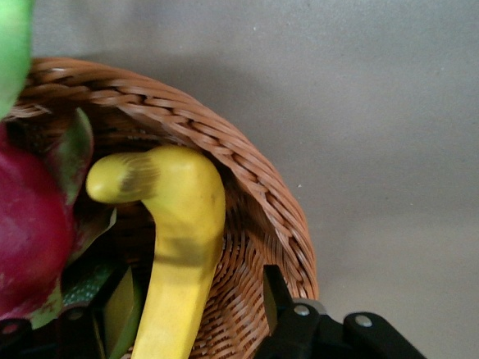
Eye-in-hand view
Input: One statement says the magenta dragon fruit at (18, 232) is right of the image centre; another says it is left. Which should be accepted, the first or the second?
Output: the second
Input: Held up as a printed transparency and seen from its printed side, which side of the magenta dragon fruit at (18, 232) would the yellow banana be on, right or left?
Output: right
